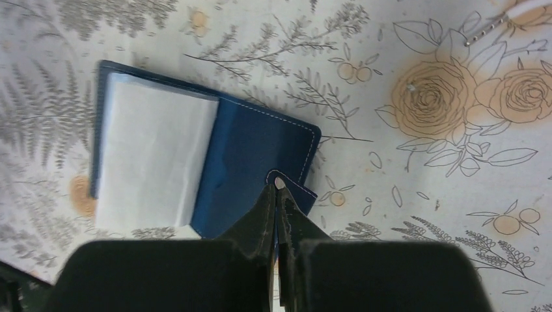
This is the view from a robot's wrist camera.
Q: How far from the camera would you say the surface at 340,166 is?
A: 17 cm
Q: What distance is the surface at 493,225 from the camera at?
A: 15 cm
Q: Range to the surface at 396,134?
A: 16 cm
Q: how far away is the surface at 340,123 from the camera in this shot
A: 17 cm
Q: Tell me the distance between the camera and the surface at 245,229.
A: 9 cm
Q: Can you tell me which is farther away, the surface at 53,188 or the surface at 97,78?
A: the surface at 53,188
